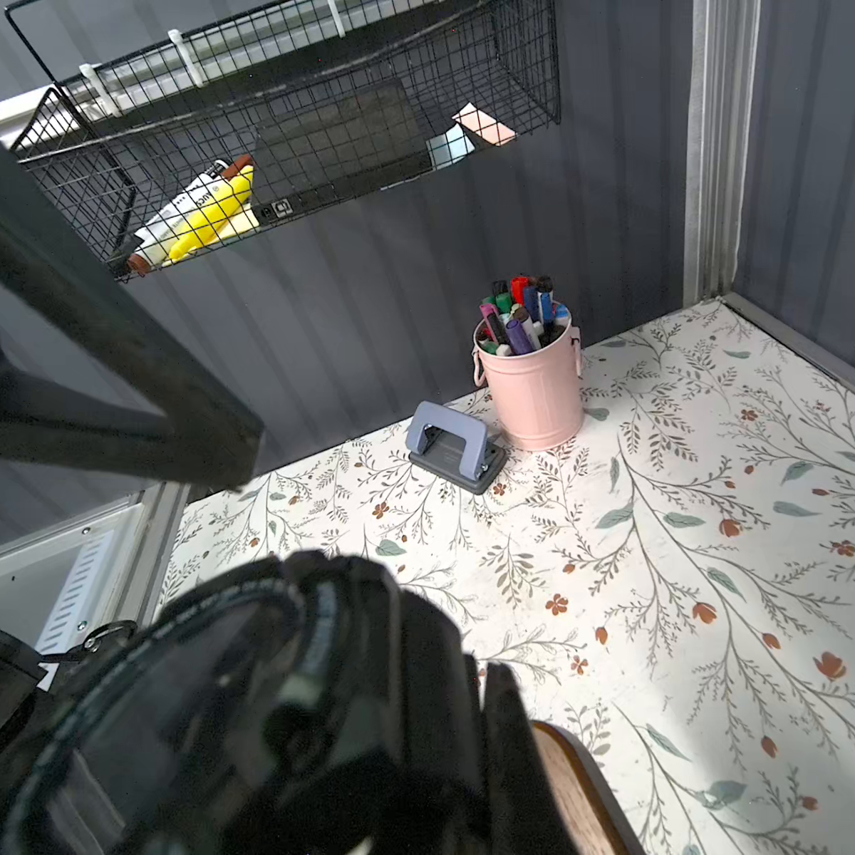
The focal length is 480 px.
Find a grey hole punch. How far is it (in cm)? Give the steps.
Position in the image: (453, 449)
Edges: (410, 424), (501, 468)
Apparent span = √((501 − 410)² + (468 − 424)²) = 101 px
True span ≈ 11.1 cm
Distance from the camera = focal length × true span ÷ apparent span = 480 × 11.1 ÷ 101 = 52.8 cm
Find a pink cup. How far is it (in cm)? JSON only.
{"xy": [534, 381], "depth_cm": 44.5}
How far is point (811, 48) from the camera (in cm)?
42.4
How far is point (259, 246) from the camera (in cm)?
51.3
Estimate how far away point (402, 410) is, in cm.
66.1
